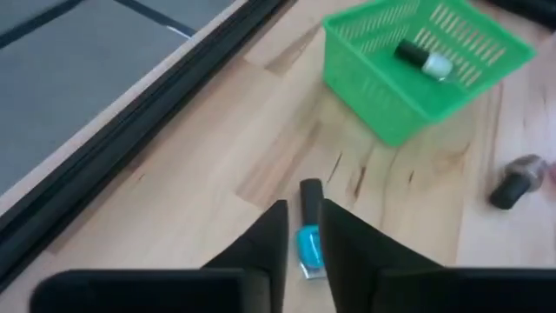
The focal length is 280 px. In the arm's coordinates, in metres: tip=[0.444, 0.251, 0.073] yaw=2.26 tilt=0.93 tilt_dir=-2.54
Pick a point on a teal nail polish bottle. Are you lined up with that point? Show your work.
Teal nail polish bottle: at (310, 246)
Where the gripper would land, going straight down: (281, 258)
Error right in the picture ≈ 0.017 m
Error up in the picture ≈ 0.005 m
Picture right, in the arm's axes = (cos(yaw), sin(yaw)) = (cos(2.26), sin(2.26)) = (-0.636, 0.772)
Picture up, in the arm's axes = (-sin(yaw), cos(yaw)) = (-0.772, -0.636)
Move = error right * picture right + error up * picture up = 0.017 * (-0.636, 0.772) + 0.005 * (-0.772, -0.636) = (-0.015, 0.010) m
Goal = tip + move = (0.444, 0.251) + (-0.015, 0.010) = (0.429, 0.261) m
Length of the move = sqrt((-0.015)^2 + 0.010^2) = 0.018 m
Lined up (within 0.02 m)? 0.018 < 0.02, so yes
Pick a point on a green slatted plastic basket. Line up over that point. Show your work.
Green slatted plastic basket: at (382, 96)
Where the gripper would land, going straight down: (281, 258)
Error right in the picture ≈ 0.068 m
Error up in the picture ≈ 0.102 m
Picture right, in the arm's axes = (cos(yaw), sin(yaw)) = (cos(2.26), sin(2.26)) = (-0.636, 0.772)
Picture up, in the arm's axes = (-sin(yaw), cos(yaw)) = (-0.772, -0.636)
Move = error right * picture right + error up * picture up = 0.068 * (-0.636, 0.772) + 0.102 * (-0.772, -0.636) = (-0.122, -0.012) m
Goal = tip + move = (0.444, 0.251) + (-0.122, -0.012) = (0.322, 0.239) m
Length of the move = sqrt((-0.122)^2 + (-0.012)^2) = 0.123 m
Lined up before the move (within 0.02 m)? 0.123 >= 0.02, so no
